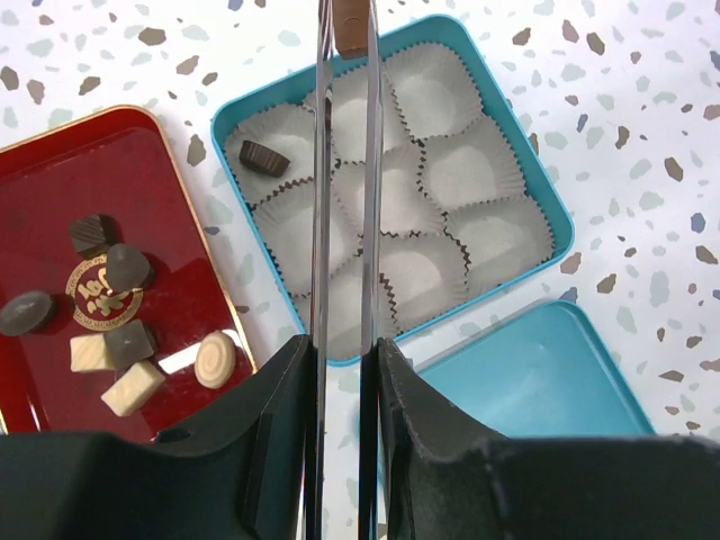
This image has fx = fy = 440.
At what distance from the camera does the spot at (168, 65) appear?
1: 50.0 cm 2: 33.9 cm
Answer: 2
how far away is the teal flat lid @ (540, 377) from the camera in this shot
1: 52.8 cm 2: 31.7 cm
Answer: 2
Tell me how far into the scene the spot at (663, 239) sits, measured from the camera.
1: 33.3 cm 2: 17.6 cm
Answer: 1
